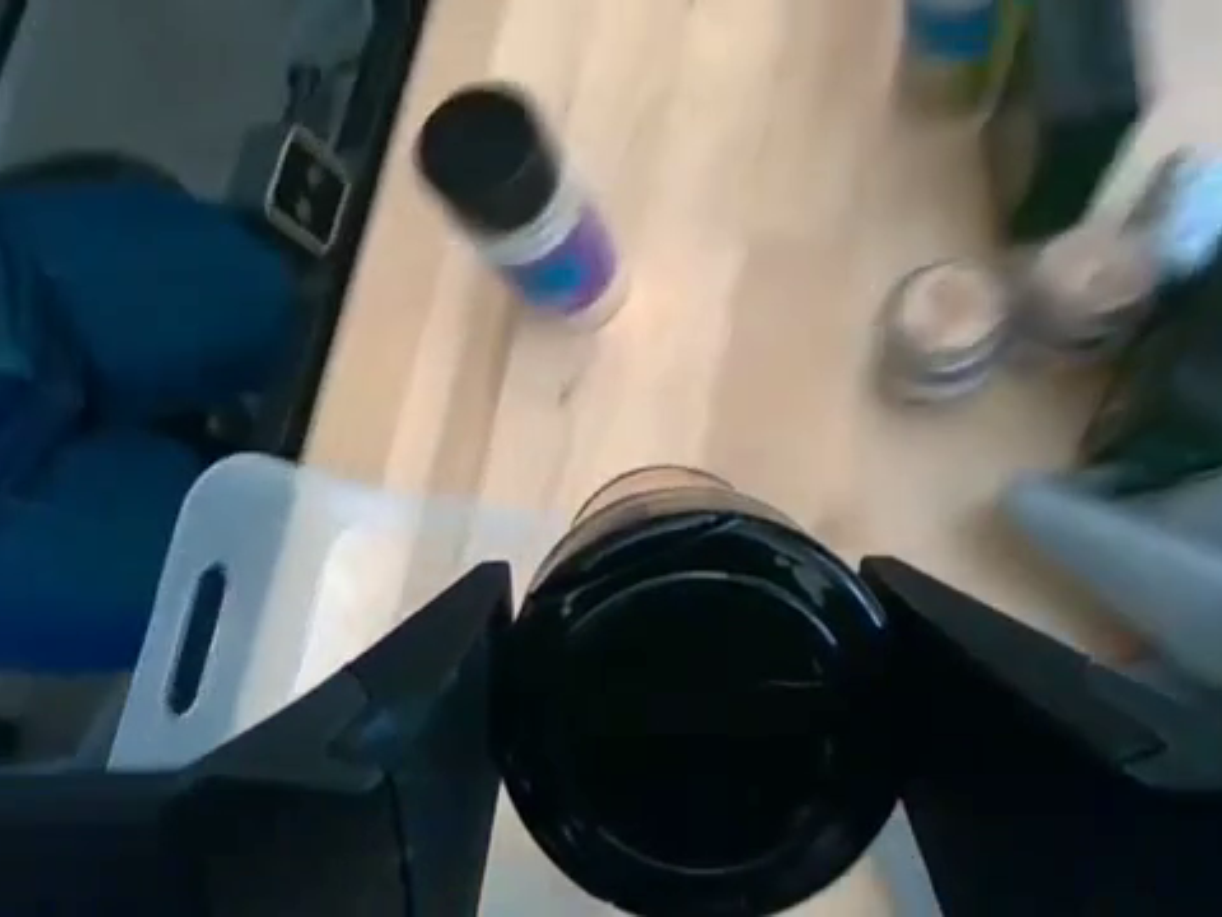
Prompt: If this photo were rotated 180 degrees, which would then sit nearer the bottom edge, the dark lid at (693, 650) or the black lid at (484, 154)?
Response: the black lid

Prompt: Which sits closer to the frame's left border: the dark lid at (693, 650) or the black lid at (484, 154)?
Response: the black lid

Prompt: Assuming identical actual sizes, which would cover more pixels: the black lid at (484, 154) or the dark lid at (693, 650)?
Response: the dark lid

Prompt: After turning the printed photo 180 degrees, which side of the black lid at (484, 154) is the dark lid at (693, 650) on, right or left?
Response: left

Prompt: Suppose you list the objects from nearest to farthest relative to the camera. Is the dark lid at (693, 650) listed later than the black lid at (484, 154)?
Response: no

